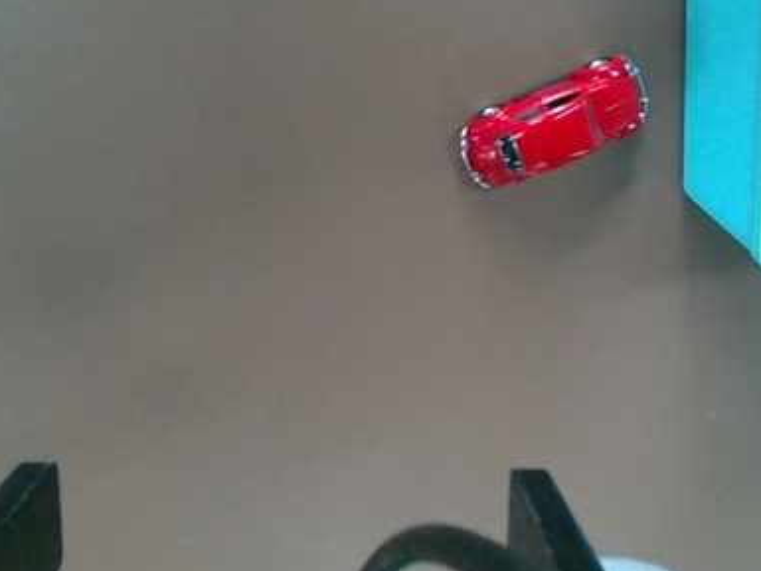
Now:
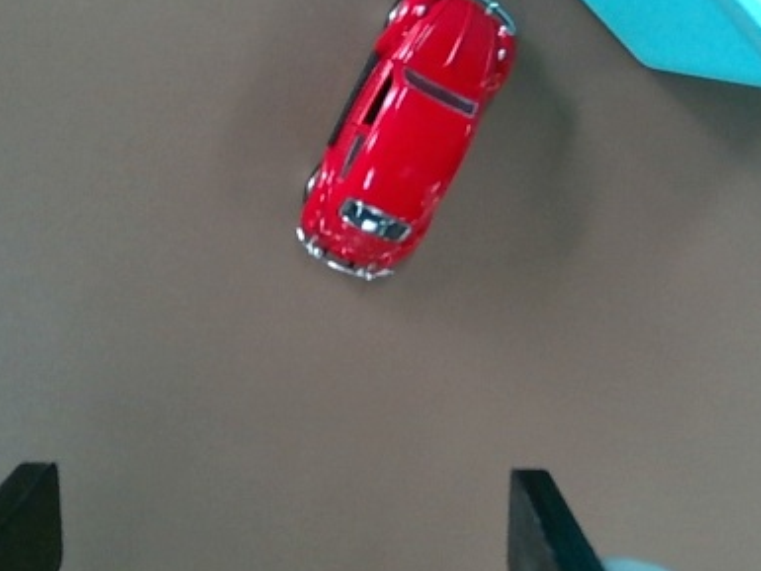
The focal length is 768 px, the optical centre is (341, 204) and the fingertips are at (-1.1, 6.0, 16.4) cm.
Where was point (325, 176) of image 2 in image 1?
[501, 114]
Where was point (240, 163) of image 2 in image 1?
[459, 73]
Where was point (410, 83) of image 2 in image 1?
[584, 105]
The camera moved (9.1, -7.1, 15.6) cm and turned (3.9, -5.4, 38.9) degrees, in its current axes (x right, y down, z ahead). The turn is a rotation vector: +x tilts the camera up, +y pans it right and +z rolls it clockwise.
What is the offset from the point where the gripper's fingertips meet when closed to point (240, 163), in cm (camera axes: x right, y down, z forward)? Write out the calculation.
In image 1: (459, 73)
Lens distortion: small
Without the rotation = (459, 73) rotated by (-3.9, 5.4, -38.9) degrees = (435, 53)
Disparity in x = 435 - 240 = 195 px
Pixels from centre = 435 - 341 = 94 px
Depth = (focal length · move right - pixels from centre · move ahead) / disparity = (768 · 9.1 - 94 · 15.6) / 195 = (6988.8 - 1466.4) / 195 = 5522.4 / 195 = 28.3 cm
Right of the camera = (x - centre x) · depth / focal length = (240 - 341) · 28.3 / 768 = -3.7 cm
Down from the camera = (y - centre y) · depth / focal length = (163 - 204) · 28.3 / 768 = -1.5 cm
Offset = (right, down, depth) - fingertips = (-3.7, -1.5, 28.3) - (-1.1, 6.0, 16.4) = (-2.6, -7.5, 11.9) cm
Between the fingers? no
